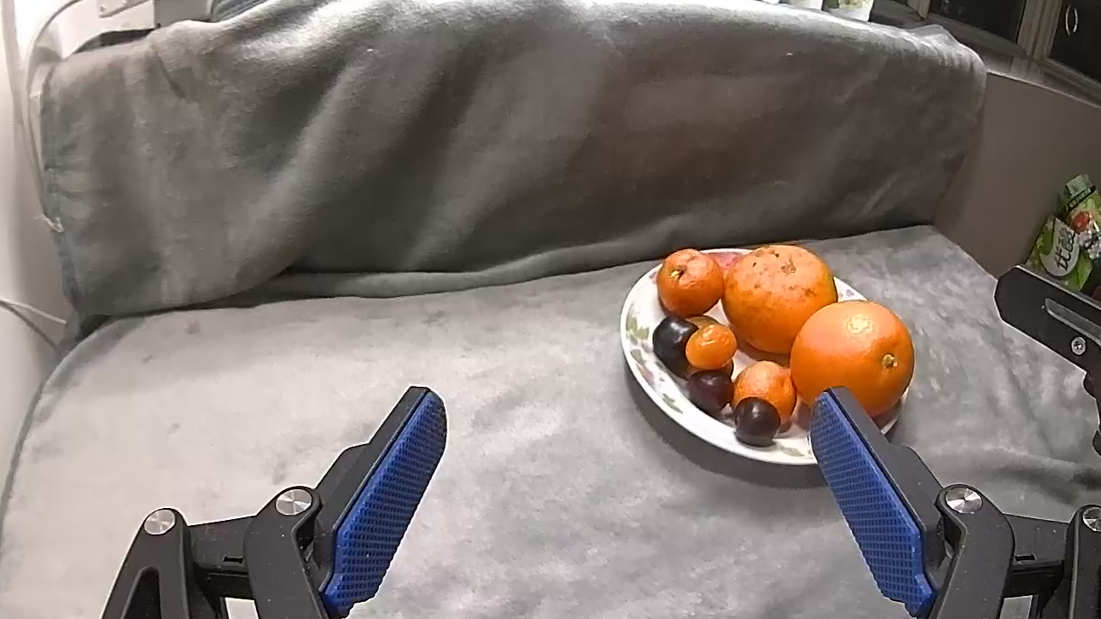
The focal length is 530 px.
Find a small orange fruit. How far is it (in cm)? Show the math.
Position in the image: (688, 277)
Edge pixels: (656, 283), (723, 283)
Apparent span = 723 - 656 = 67 px
Actual span: about 4.0 cm
Depth = focal length * actual span / apparent span = 530 * 4.0 / 67 = 31.6 cm
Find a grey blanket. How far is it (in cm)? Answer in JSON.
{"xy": [422, 123], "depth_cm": 30.0}
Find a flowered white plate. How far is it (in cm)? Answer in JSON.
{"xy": [640, 316], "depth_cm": 31.4}
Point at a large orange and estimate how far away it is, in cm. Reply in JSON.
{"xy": [859, 347], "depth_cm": 23.3}
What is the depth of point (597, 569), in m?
0.202
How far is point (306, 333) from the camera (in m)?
0.297
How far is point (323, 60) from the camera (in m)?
0.250
